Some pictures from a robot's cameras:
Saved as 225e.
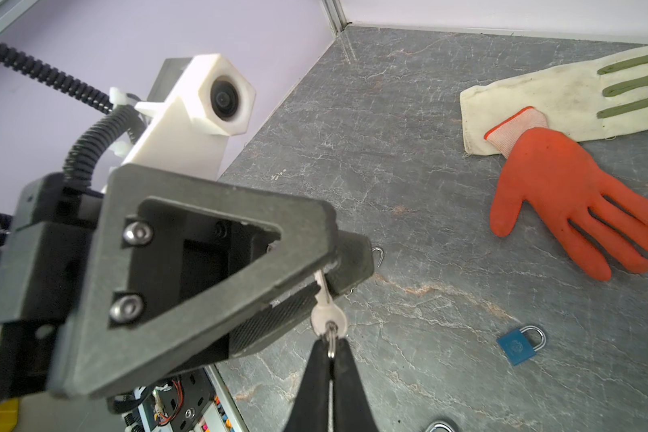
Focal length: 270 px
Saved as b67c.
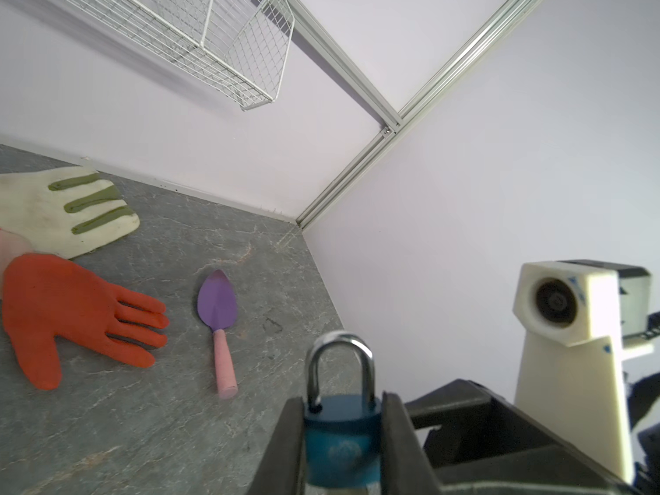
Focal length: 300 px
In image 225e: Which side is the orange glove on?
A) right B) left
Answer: A)
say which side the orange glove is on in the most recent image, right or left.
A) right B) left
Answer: B)
